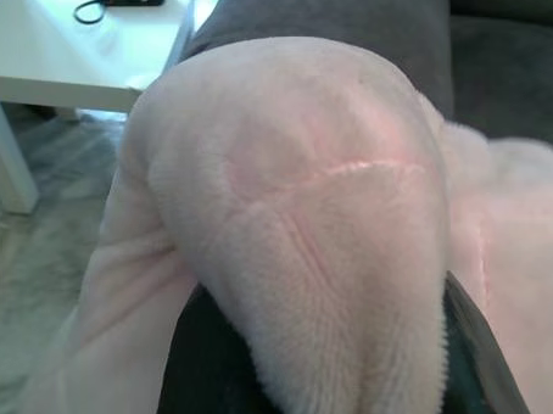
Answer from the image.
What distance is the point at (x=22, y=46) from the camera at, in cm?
75.0
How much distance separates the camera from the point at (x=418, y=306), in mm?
58
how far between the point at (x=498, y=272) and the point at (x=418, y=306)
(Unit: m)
0.057
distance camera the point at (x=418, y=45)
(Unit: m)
0.478
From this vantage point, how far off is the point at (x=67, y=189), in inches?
40.7
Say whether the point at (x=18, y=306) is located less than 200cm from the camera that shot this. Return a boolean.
True
